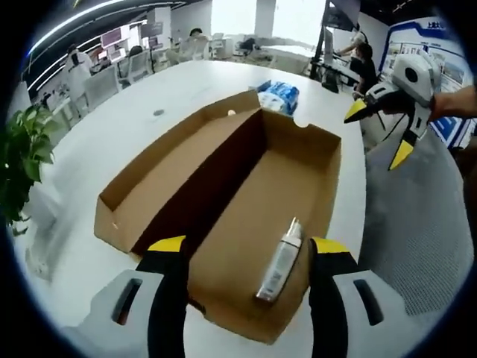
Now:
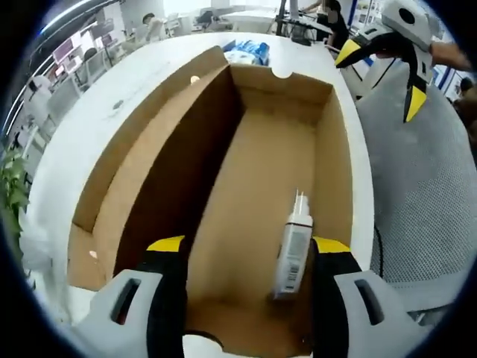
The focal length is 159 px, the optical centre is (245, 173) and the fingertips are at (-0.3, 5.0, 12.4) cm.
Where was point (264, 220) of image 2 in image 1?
[264, 236]
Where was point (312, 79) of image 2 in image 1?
[324, 131]
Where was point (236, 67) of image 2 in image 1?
[266, 112]
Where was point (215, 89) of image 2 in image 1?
[247, 127]
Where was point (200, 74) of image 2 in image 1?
[236, 110]
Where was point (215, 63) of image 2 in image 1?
[249, 104]
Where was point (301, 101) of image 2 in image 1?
[314, 147]
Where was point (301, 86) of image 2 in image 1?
[315, 136]
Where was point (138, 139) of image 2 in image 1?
[176, 147]
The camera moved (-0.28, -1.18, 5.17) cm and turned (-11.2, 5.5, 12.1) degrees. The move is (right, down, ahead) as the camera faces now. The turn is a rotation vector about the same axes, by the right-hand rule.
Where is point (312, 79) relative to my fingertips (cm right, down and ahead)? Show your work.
In image 1: (324, 131)
Lens distortion: too large to triangulate
Depth by eye ≈ 17.3 cm
Right of the camera ≈ 9.1 cm
Down from the camera ≈ -12.7 cm
Offset = (right, down, depth) - fingertips = (9.1, -12.7, 17.3) - (-0.3, 5.0, 12.4) = (9.4, -17.7, 4.9) cm
Would closing now pinch that exact spot? no
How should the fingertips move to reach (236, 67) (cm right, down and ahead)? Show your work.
In image 1: (266, 112)
Lens distortion: too large to triangulate
Depth by eye ≈ 18.8 cm
Right of the camera ≈ -1.2 cm
Down from the camera ≈ -14.9 cm
Offset = (right, down, depth) - fingertips = (-1.2, -14.9, 18.8) - (-0.3, 5.0, 12.4) = (-0.9, -19.9, 6.4) cm
Would closing now pinch that exact spot? no
